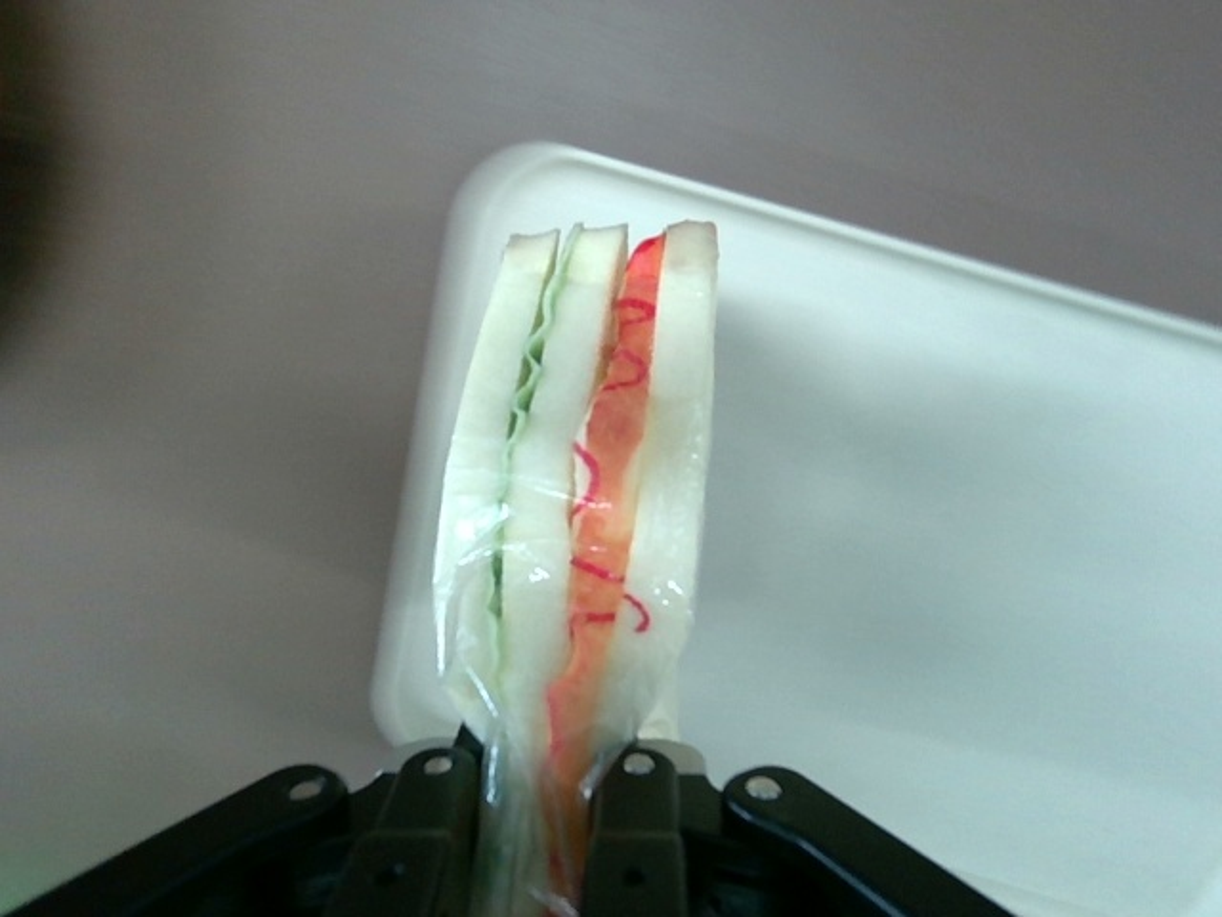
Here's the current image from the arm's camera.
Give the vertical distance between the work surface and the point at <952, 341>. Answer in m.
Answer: It's 0.00 metres up.
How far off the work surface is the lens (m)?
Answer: The camera is at 0.27 metres.
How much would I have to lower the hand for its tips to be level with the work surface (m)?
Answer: The tips are 0.13 metres up.
